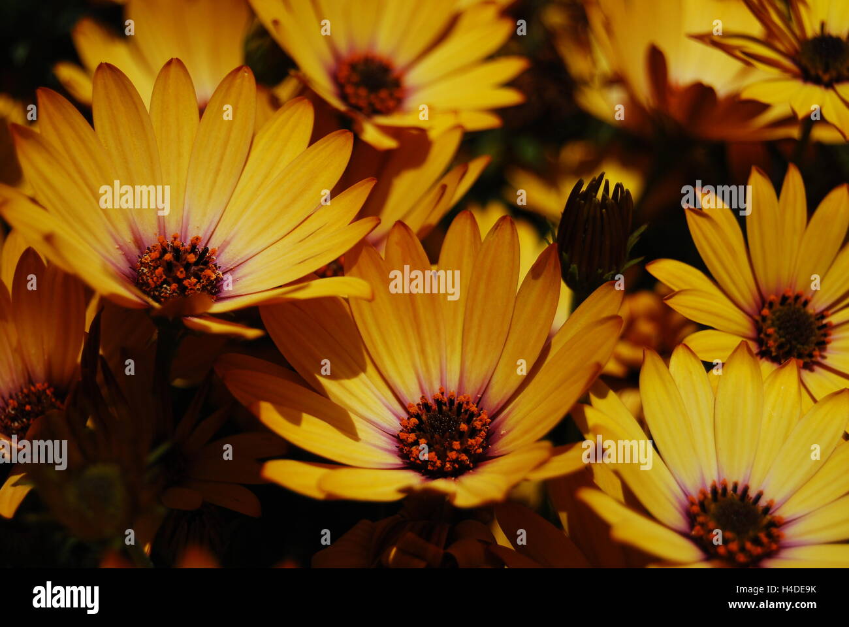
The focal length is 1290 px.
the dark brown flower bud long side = 0.7 in
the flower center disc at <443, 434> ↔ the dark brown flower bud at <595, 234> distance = 1.4 in
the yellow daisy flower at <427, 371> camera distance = 7.3 in
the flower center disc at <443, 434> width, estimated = 0.5 in
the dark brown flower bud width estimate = 0.4 in
